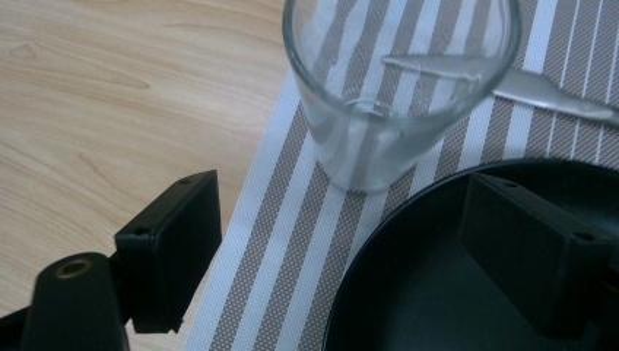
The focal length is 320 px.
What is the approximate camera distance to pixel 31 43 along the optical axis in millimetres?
228

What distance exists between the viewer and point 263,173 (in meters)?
0.191

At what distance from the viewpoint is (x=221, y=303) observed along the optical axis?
0.580ft

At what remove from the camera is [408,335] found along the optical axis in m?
0.160

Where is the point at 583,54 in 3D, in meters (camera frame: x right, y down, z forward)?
(0.168, -0.074, 0.192)

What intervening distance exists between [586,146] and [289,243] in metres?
0.178

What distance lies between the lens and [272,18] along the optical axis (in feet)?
0.709

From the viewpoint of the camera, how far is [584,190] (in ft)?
0.508

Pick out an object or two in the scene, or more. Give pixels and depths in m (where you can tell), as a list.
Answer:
- black plate (438, 291): 0.163 m
- silver utensil (539, 91): 0.184 m
- clear empty glass (397, 94)
- striped placemat (292, 242): 0.181 m

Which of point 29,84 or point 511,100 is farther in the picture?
point 29,84

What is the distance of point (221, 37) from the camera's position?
0.216m

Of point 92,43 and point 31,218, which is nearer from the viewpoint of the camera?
point 31,218

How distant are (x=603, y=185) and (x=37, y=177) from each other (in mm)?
322

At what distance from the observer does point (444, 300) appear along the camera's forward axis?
0.532ft

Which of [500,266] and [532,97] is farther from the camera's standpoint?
[532,97]

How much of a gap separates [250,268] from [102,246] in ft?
0.303

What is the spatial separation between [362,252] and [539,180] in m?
0.096

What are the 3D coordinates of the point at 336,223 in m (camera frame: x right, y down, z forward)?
(0.016, 0.027, 0.182)
